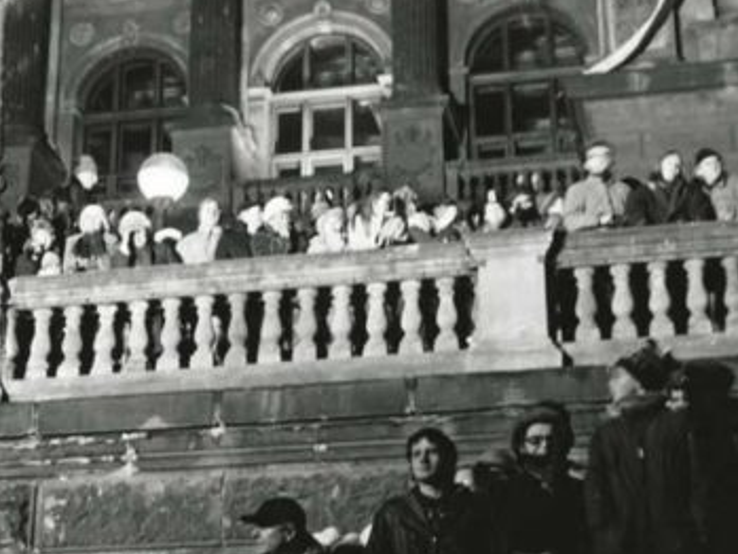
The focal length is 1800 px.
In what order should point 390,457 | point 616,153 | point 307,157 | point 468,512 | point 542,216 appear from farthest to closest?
1. point 307,157
2. point 616,153
3. point 542,216
4. point 390,457
5. point 468,512

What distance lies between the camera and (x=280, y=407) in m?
11.6

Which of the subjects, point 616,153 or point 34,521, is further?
point 616,153

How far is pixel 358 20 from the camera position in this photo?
92.8 feet

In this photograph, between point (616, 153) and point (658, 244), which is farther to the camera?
point (616, 153)

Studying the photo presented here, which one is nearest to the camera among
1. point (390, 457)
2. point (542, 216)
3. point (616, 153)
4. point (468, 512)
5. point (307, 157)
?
point (468, 512)

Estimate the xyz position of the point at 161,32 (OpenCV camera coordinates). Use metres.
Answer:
(-3.32, -3.91, 28.88)

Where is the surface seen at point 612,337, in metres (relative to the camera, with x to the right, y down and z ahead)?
(1.57, 0.39, 11.89)

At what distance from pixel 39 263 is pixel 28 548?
92.3 inches

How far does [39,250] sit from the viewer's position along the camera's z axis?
1336 cm

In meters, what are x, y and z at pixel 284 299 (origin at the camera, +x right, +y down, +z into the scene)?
(-0.58, 0.15, 12.36)

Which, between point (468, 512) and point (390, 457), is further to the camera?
point (390, 457)

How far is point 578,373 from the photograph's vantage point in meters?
11.3

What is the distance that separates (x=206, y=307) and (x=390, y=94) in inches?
602

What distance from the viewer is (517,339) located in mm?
11713

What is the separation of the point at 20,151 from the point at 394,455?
16424mm

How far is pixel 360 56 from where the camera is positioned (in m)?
28.4

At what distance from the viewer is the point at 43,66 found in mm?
28457

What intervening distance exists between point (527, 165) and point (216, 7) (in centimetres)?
615

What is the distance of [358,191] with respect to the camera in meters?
25.4

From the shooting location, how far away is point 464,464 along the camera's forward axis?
10980mm

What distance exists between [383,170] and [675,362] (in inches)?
604

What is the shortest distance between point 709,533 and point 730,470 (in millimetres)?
418
